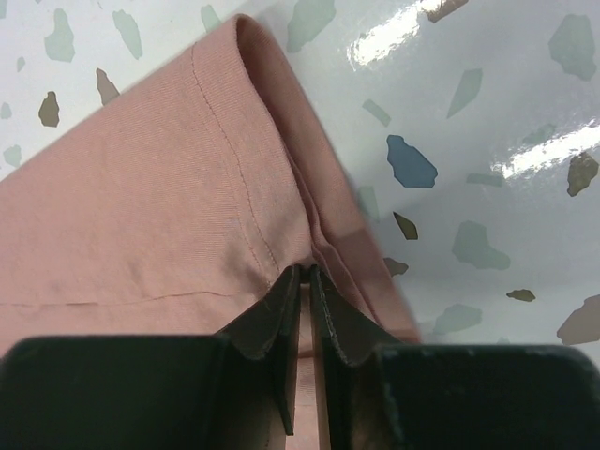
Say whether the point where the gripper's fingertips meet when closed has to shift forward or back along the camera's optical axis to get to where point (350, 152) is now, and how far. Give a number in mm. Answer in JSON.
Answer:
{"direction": "back", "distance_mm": 20}

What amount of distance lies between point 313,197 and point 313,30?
55mm

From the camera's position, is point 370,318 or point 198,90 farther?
point 198,90

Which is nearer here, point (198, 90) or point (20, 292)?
point (198, 90)

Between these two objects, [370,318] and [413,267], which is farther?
[413,267]

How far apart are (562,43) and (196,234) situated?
0.466 feet

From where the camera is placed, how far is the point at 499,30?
0.100 m

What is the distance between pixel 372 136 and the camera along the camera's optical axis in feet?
0.408

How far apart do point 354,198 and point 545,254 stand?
66 mm

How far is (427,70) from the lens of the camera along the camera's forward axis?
11.0cm

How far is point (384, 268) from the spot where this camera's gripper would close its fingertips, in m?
0.032

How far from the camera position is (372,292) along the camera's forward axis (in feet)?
0.482

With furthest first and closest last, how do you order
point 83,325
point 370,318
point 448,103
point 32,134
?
point 83,325, point 32,134, point 448,103, point 370,318

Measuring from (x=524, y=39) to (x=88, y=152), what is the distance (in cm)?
17.3

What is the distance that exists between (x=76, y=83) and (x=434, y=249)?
0.164m

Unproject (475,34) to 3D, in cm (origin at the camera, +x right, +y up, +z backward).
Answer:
(4.7, 5.5, -10.2)

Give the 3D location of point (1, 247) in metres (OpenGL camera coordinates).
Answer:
(-0.185, -0.010, -0.220)

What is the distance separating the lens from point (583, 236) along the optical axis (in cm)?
11.5

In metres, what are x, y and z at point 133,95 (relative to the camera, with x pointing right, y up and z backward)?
(-0.069, 0.054, -0.145)

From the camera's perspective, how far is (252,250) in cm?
15.2

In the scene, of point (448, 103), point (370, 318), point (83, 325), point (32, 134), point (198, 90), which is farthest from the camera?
point (83, 325)

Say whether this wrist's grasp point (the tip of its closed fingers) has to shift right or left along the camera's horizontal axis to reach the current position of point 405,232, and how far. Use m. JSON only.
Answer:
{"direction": "right", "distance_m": 0.037}

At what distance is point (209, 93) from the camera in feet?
0.428

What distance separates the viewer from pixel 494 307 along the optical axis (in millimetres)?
135

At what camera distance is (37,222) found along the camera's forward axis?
20.0cm

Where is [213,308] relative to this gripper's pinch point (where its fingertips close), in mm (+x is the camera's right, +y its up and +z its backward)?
(-44, -19, -27)

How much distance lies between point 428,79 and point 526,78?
0.087ft
